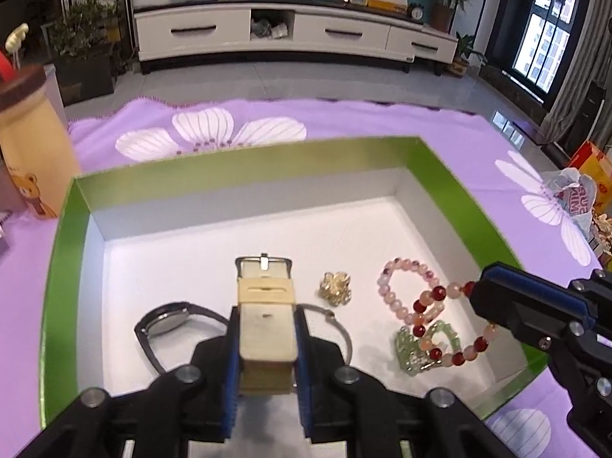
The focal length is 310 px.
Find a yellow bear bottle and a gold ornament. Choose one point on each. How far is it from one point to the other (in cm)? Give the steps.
Yellow bear bottle: at (26, 141), depth ≈ 19.4 cm
Gold ornament: at (335, 288), depth ≈ 20.8 cm
Gap across the image ≈ 27.2 cm
Depth gap = 20.8 − 19.4 = 1.4 cm
Straight-line distance = √(gap across the image² + depth gap²) = √(27.2² + 1.4²) = 27.2 cm
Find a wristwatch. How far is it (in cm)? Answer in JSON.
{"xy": [266, 314], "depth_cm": 10.8}
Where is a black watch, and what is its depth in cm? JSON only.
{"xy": [168, 324], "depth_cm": 18.8}
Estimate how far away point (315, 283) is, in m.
0.225
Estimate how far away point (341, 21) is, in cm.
141.7
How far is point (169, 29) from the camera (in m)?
1.297
